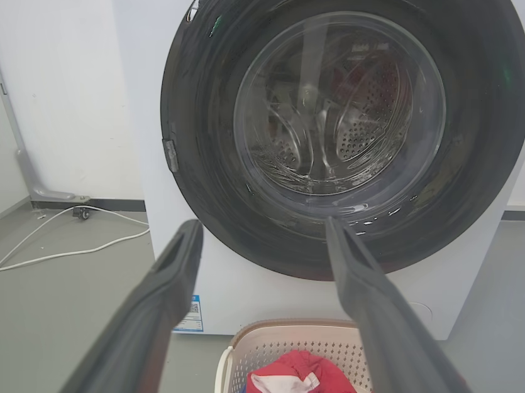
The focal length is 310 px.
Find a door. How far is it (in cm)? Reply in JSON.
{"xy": [193, 115], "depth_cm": 42.1}
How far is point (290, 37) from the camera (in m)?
0.409
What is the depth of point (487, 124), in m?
0.402
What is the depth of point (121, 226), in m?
1.116
